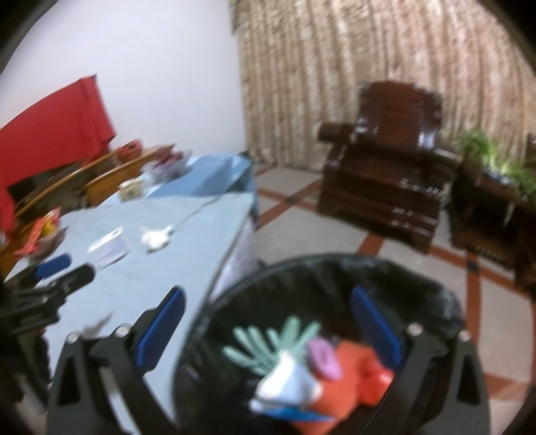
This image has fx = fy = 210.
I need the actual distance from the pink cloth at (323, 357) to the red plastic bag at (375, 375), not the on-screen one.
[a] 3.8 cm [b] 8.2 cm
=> b
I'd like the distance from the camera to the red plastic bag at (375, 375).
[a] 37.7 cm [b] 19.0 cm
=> b
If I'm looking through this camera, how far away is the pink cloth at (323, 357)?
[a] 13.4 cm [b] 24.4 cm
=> b
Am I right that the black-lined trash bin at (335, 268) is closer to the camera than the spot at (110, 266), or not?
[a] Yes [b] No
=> a
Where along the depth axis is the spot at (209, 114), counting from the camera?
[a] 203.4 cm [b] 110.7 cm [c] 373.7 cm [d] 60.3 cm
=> a
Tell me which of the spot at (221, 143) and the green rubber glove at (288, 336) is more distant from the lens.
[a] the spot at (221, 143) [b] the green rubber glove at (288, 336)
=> a
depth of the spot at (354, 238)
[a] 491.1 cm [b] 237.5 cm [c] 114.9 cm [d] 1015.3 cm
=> c
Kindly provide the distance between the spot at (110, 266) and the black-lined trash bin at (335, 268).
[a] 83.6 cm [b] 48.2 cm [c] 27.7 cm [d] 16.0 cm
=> b
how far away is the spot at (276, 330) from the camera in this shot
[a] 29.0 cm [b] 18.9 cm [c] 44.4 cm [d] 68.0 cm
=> a
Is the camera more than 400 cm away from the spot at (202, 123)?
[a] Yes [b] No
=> b
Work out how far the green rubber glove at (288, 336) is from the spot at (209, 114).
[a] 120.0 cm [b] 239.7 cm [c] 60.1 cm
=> b
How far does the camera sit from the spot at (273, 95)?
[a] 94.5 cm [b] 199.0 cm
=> b
